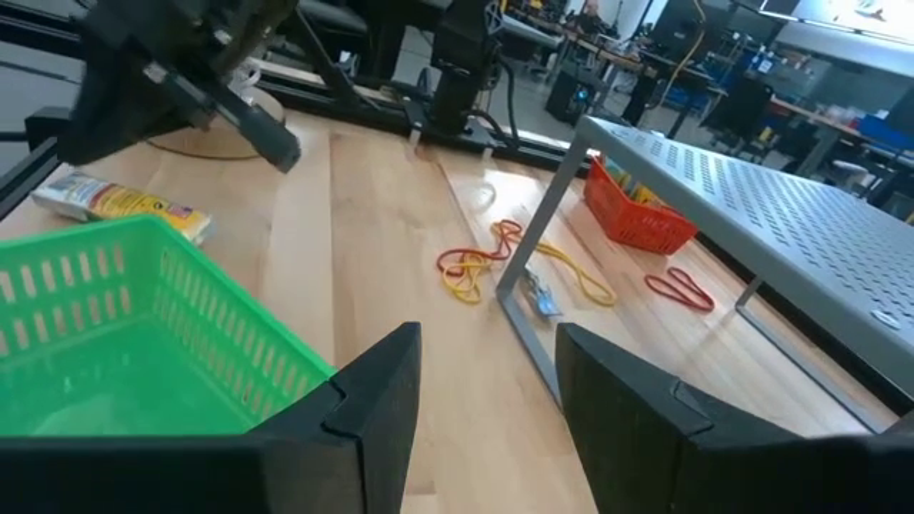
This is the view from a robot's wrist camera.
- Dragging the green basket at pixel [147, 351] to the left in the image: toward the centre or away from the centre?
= away from the centre
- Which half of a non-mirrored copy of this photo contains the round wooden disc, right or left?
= left
